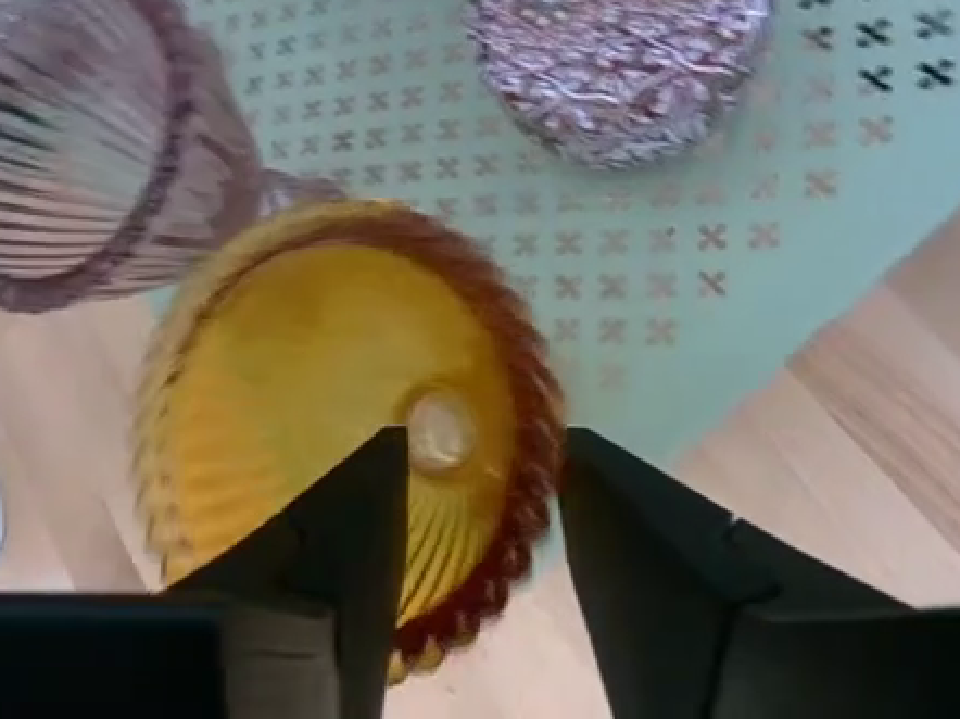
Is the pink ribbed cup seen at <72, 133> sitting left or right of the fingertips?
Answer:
I'd say left.
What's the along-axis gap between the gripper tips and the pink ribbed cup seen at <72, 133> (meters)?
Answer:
Looks like 0.049 meters.
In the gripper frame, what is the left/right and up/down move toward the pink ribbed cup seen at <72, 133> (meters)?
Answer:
Move the gripper 0.079 meters to the left and 0.046 meters up.
